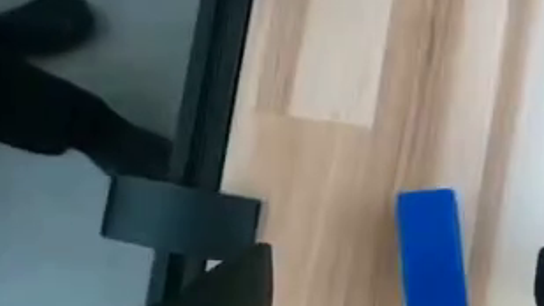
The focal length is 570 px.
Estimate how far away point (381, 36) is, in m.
0.220
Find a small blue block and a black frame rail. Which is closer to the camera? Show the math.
Small blue block: pixel (432, 255), depth ≈ 15.0 cm
Black frame rail: pixel (212, 116), depth ≈ 22.2 cm
Depths: 15.0 < 22.2
Answer: small blue block
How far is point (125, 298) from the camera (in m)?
1.091
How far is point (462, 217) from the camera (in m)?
0.212
